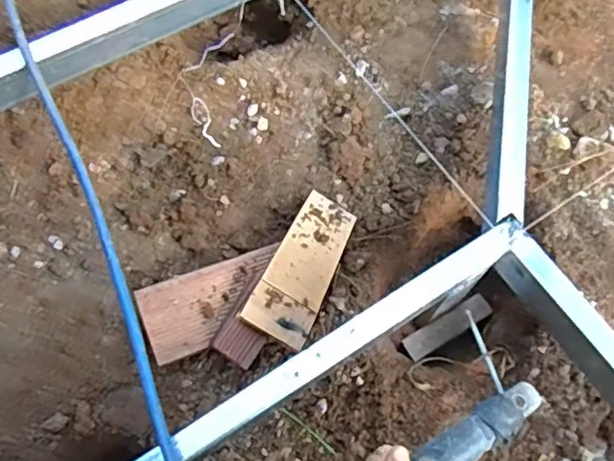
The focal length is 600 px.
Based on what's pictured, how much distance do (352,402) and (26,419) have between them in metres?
0.344

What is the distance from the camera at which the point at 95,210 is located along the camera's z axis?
1.984 feet

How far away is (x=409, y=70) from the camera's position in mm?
823

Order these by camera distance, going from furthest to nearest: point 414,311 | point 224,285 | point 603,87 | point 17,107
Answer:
point 603,87
point 17,107
point 224,285
point 414,311

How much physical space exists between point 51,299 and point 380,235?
0.392 m

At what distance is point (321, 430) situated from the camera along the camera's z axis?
0.649 meters

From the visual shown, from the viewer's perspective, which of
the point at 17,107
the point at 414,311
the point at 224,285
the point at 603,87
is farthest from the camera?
the point at 603,87

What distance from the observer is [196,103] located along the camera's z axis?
2.531 ft

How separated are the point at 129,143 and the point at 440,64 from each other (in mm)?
432

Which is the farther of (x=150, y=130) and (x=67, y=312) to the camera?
(x=150, y=130)

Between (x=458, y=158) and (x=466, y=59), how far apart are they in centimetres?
15.6

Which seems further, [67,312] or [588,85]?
[588,85]

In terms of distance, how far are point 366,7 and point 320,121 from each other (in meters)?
0.202

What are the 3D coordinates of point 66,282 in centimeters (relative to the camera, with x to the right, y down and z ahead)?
(-27.7, 6.0, 68.7)

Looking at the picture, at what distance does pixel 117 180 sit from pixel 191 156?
95 millimetres

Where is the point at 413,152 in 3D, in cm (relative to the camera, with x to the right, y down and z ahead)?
(13.9, -10.3, 78.5)

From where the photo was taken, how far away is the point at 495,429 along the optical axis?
50.3 cm

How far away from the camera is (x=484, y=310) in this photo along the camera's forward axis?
30.91 inches

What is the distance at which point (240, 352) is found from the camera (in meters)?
0.646

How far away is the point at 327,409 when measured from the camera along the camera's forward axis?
65.9 centimetres

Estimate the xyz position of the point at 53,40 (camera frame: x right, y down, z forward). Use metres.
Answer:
(-0.293, -0.220, 0.691)

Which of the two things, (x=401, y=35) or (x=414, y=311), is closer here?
(x=414, y=311)

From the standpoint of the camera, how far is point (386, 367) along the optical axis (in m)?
0.680
